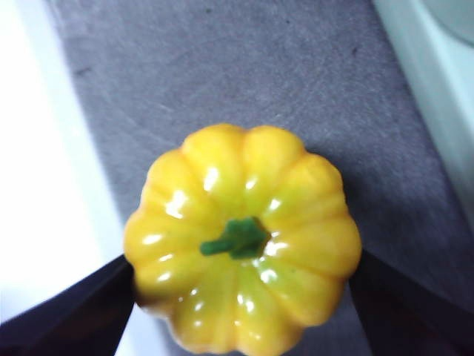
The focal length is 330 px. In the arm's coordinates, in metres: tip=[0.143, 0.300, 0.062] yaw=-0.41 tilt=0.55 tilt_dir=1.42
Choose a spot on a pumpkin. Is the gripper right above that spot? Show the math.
Pumpkin: pixel (241, 236)
Spot straight below the gripper: (245, 257)
Error right in the picture ≈ 0.003 m
Error up in the picture ≈ 0.008 m
Picture right, in the arm's axes = (cos(yaw), sin(yaw)) = (cos(-0.41), sin(-0.41)) = (0.917, -0.399)
Picture up, in the arm's axes = (-sin(yaw), cos(yaw)) = (0.399, 0.917)
Move = error right * picture right + error up * picture up = 0.003 * (0.917, -0.399) + 0.008 * (0.399, 0.917) = (0.006, 0.006) m
New position = tip + move = (0.143, 0.300) + (0.006, 0.006) = (0.149, 0.306) m
Length of the move = sqrt(0.006^2 + 0.006^2) = 0.008 m
Lined up (within 0.02 m)? 0.008 < 0.02, so yes
